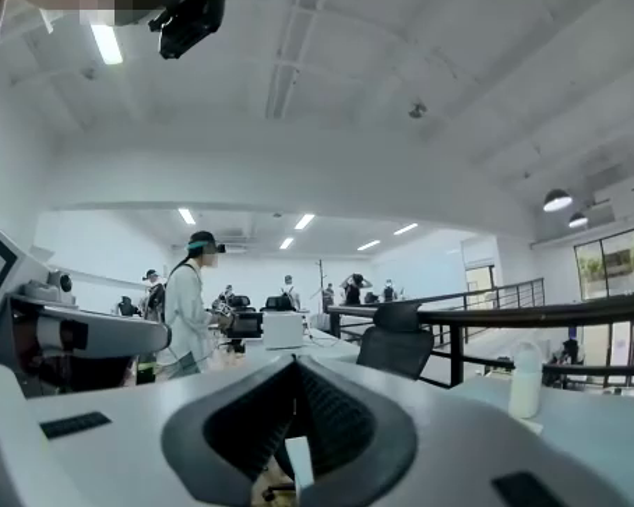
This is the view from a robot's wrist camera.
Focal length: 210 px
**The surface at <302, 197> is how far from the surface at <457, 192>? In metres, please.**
2.90

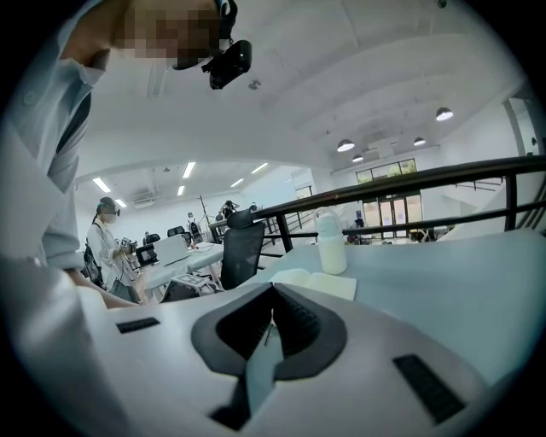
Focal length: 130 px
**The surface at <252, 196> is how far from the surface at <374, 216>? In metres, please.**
6.38

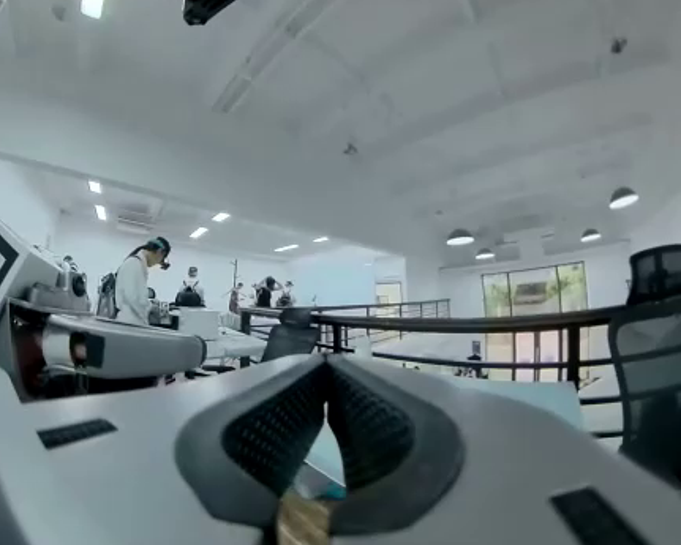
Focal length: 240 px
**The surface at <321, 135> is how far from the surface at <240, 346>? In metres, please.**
3.15

